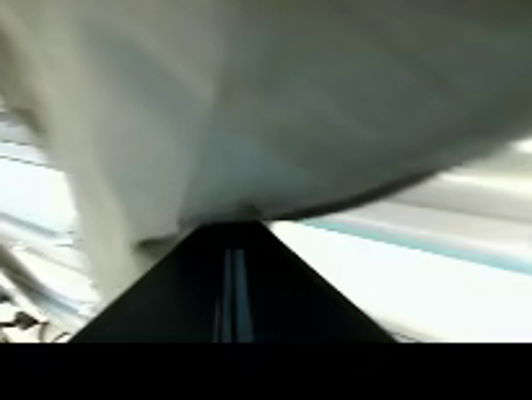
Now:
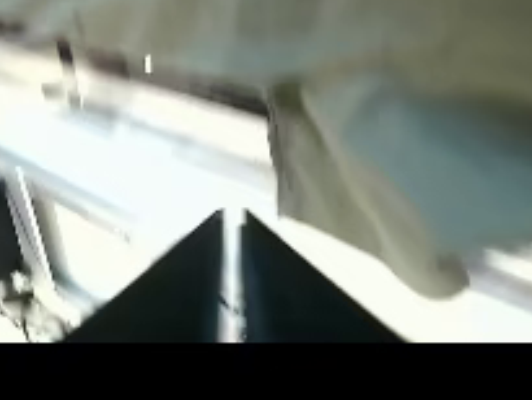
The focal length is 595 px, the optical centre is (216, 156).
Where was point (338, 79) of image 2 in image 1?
out of view
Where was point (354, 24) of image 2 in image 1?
out of view
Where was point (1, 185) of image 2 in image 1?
out of view
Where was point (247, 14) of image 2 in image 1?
out of view
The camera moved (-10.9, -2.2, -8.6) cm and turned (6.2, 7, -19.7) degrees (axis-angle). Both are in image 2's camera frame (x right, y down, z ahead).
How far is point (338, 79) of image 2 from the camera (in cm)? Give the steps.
Same point in image 1: out of view, so can't triangulate
Depth by eye ≈ 24.7 cm
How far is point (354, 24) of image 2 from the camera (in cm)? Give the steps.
Same point in image 1: out of view, so can't triangulate
Depth by eye ≈ 23.5 cm
